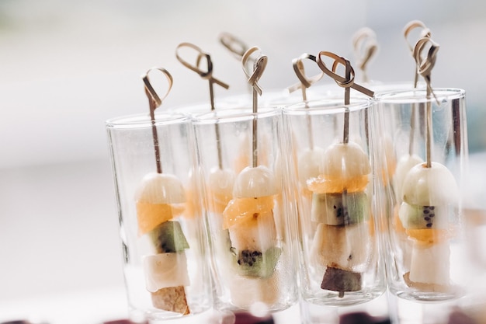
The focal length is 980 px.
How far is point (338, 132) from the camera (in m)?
0.446
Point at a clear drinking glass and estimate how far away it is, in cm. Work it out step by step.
Location: (425, 193)
Endpoints: (420, 90), (431, 300)
Size in the image = √((431 − 420)² + (300 − 90)²) = 210 px
Real size ≈ 9.6 cm
Depth = focal length × real size / size in the image = 980 × 9.6 / 210 = 44.8 cm
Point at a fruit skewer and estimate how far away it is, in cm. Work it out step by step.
Location: (429, 203)
Endpoints: (427, 37), (429, 291)
Size in the image = √((429 − 427)² + (291 − 37)²) = 254 px
Real size ≈ 11.5 cm
Depth = focal length × real size / size in the image = 980 × 11.5 / 254 = 44.4 cm
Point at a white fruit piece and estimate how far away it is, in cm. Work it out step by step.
Location: (429, 186)
Endpoints: (403, 185), (458, 189)
Size in the image = √((458 − 403)² + (189 − 185)²) = 55 px
Real size ≈ 2.5 cm
Depth = focal length × real size / size in the image = 980 × 2.5 / 55 = 44.5 cm
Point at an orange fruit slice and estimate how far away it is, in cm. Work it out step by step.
Location: (337, 184)
Endpoints: (307, 185), (367, 183)
Size in the image = √((367 − 307)² + (185 − 183)²) = 60 px
Real size ≈ 2.7 cm
Depth = focal length × real size / size in the image = 980 × 2.7 / 60 = 44.1 cm
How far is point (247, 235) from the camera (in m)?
0.449
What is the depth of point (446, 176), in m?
0.444
